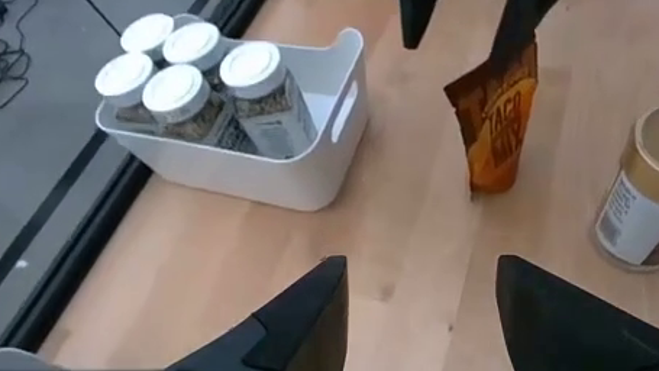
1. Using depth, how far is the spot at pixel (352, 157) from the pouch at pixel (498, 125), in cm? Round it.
14 centimeters
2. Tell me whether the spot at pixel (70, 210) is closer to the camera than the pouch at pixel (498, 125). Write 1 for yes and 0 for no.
0
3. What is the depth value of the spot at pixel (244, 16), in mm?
540 millimeters
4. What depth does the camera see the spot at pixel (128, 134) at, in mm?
367 millimeters
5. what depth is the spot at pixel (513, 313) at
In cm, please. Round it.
9 centimeters
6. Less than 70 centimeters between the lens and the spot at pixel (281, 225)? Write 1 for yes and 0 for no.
1
